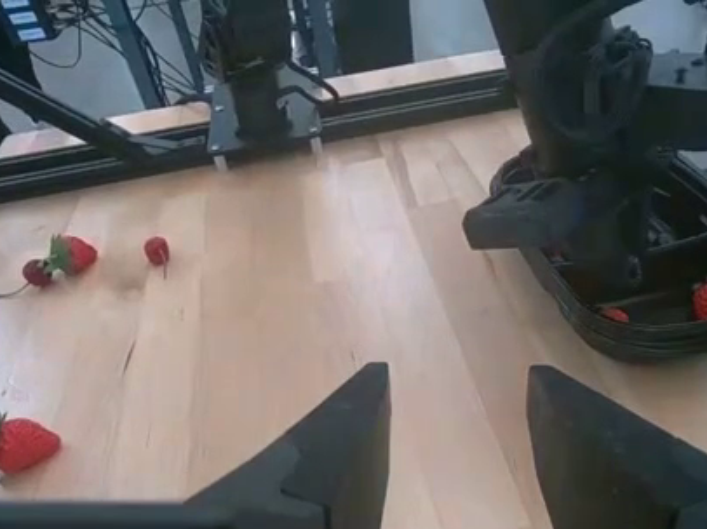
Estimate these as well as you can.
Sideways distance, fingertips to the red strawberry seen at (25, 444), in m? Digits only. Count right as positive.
-0.246

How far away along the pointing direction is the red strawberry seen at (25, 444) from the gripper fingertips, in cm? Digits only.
20.0

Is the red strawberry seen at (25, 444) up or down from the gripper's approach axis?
down

